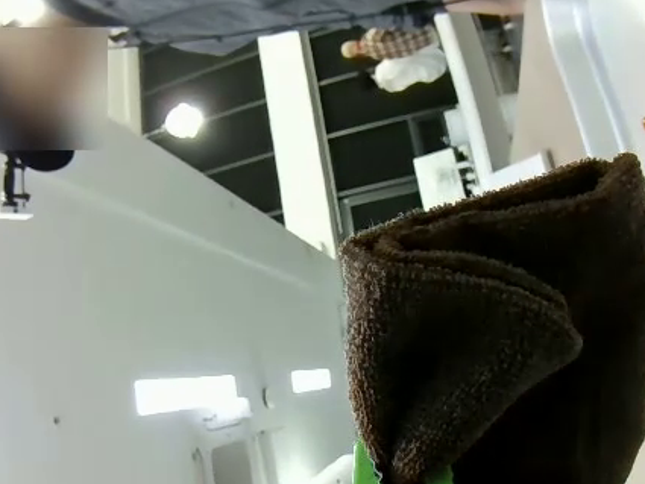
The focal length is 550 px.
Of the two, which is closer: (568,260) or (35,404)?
(568,260)

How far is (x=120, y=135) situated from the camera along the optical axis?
2956 millimetres

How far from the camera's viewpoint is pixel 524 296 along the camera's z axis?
0.11 metres

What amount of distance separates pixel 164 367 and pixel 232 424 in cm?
71.5

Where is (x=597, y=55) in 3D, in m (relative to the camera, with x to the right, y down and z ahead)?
(0.221, -0.155, 0.394)

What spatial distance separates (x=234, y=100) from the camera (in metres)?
6.51

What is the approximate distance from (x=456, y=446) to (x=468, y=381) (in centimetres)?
1.5

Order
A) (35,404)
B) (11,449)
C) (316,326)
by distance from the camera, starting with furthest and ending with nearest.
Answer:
(316,326), (35,404), (11,449)

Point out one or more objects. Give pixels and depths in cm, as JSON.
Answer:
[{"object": "brown cloth", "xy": [498, 337], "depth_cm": 10.9}]

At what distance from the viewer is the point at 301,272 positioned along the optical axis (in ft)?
17.18

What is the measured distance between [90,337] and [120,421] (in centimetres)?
41.0

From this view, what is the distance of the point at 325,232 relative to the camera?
6334mm

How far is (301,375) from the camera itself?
4509 millimetres

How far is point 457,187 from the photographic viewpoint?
5412 mm

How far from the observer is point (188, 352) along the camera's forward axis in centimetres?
302.8

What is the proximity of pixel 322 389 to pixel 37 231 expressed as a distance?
3311mm

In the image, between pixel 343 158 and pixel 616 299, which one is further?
pixel 343 158

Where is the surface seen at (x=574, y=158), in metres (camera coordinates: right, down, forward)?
(0.280, -0.098, 0.572)
